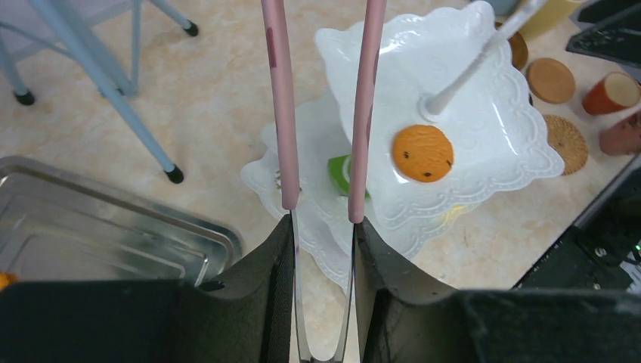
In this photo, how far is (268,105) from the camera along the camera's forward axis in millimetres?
502

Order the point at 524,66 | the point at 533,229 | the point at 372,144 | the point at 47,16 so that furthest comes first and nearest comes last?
the point at 524,66, the point at 533,229, the point at 47,16, the point at 372,144

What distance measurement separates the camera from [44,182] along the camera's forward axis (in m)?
0.43

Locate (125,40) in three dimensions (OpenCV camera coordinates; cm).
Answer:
(-31.3, -22.0, 50.4)

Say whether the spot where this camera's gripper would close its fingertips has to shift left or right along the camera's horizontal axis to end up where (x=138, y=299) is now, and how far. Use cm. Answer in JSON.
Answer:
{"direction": "left", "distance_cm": 1.9}

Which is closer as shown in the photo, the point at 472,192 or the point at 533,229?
the point at 472,192

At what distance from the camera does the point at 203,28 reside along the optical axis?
1.727ft

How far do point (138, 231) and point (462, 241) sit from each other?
45.2cm

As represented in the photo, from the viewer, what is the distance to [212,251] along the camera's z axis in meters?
0.43

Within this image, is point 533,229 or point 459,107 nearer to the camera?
point 459,107

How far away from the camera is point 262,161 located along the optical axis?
1.487 ft

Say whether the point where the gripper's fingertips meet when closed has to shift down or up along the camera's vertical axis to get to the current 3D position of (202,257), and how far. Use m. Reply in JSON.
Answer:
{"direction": "down", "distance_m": 0.081}

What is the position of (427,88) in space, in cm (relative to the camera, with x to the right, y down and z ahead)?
(7.5, -6.9, 23.9)

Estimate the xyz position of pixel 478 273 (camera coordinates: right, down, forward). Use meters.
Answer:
(0.220, 0.133, 0.469)

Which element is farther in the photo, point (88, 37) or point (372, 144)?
point (88, 37)

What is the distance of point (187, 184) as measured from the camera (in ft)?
1.49

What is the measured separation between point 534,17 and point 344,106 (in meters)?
0.53

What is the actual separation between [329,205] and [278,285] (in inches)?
9.71

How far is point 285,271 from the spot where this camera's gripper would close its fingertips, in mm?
54

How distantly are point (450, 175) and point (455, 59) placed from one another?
0.302 feet

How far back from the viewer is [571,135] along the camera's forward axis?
0.55 m

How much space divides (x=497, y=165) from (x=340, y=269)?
265 millimetres

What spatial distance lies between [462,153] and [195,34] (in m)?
0.47

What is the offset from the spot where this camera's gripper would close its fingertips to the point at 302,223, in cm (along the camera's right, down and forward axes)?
(-3.2, 3.8, 29.9)

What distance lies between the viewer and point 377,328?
0.274ft

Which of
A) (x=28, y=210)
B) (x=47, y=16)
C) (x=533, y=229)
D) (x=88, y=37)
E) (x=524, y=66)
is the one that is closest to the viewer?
(x=47, y=16)

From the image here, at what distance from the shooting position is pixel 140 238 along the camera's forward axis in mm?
425
